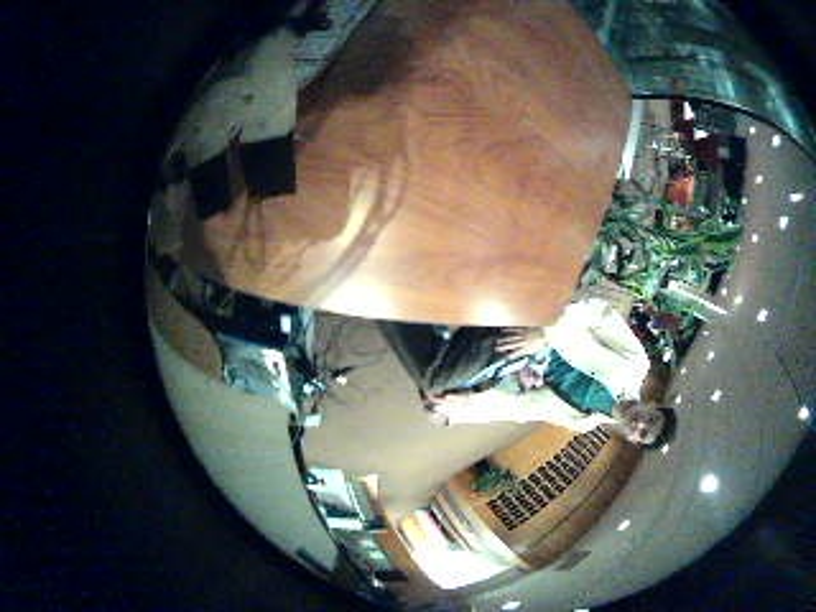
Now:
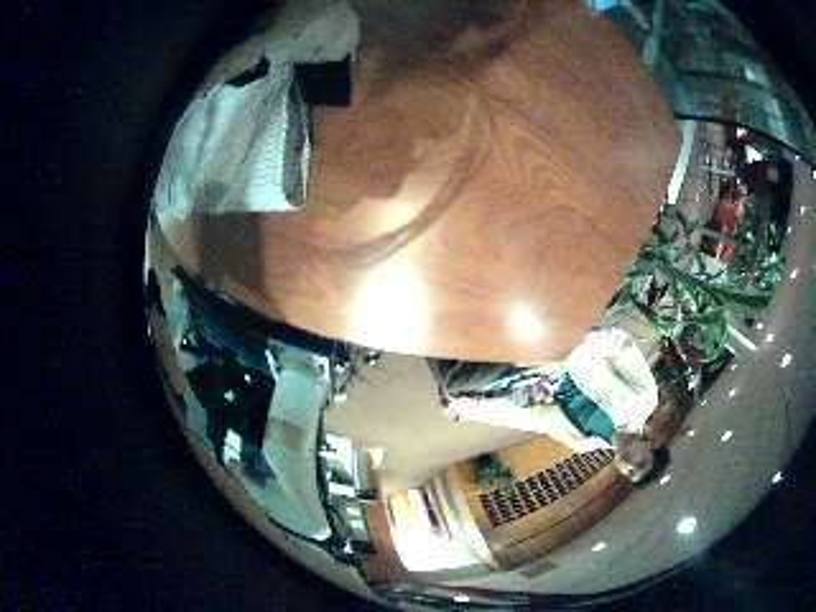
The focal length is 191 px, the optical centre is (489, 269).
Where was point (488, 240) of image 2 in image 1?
[465, 159]
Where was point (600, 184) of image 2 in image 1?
[567, 123]
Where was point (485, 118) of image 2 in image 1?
[460, 48]
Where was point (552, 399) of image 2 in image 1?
[542, 381]
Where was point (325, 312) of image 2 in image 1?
[267, 262]
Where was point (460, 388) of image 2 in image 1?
[443, 387]
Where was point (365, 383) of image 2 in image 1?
[342, 406]
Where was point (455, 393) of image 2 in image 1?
[439, 394]
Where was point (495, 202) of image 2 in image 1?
[471, 120]
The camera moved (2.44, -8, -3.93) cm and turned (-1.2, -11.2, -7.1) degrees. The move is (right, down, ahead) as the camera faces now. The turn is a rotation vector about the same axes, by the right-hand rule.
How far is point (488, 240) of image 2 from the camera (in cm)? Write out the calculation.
Same point in image 1: (465, 159)
Lens distortion: too large to triangulate
Depth by eye ≈ 20.8 cm
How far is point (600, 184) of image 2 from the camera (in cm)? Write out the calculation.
Same point in image 1: (567, 123)
Lens distortion: too large to triangulate
Depth by eye ≈ 22.7 cm
